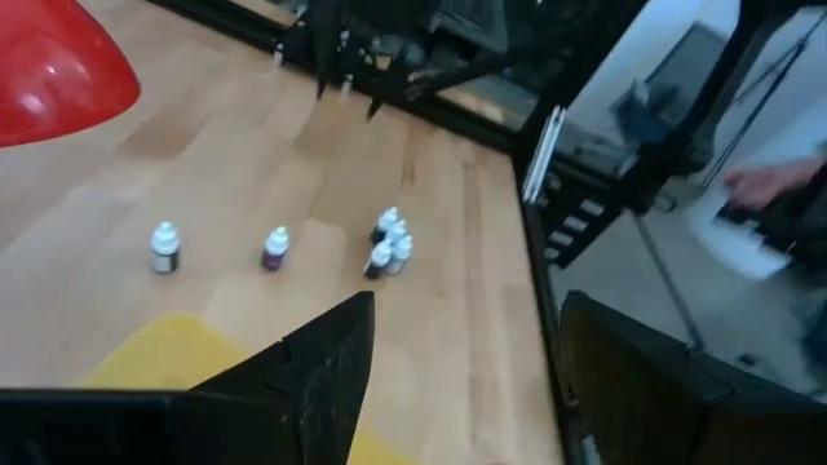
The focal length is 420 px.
From the camera's view, which side of the white cap at (164, 237) should I push, left or right, to slide it away from the small dark food coloring bottle at (380, 253)?
(1) right
(2) left
1
If this photo were rotated 90 degrees counterclockwise, would the white cap at (164, 237) end up below or above the small dark food coloring bottle at (380, 253)?
(1) below
(2) above
1
